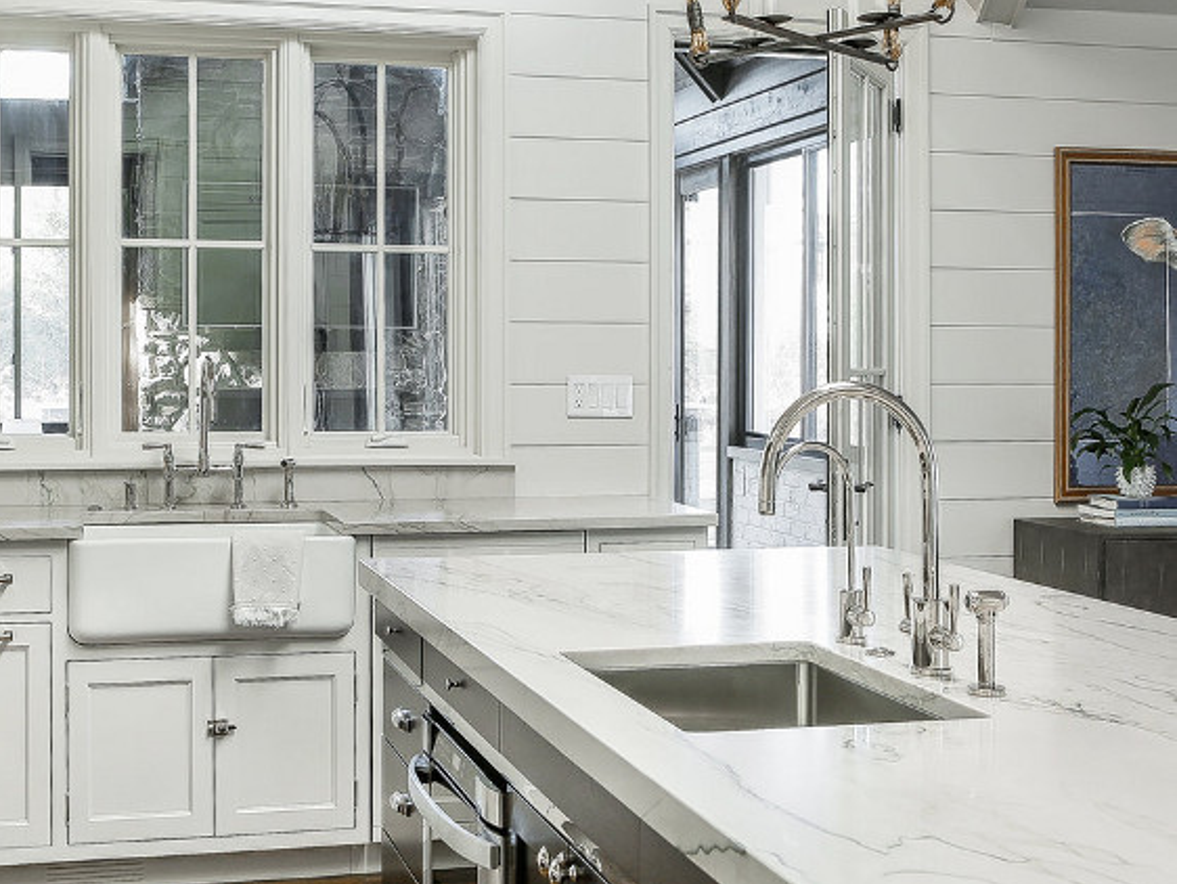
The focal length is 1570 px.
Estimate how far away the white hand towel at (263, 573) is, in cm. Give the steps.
Opposite edges: (267, 527), (267, 631)
Actual span ≈ 25.0 cm
Span in pixels = 631 - 527 = 104 px
Distance = focal length * actual span / span in pixels = 1570 * 25.0 / 104 = 377.4 cm
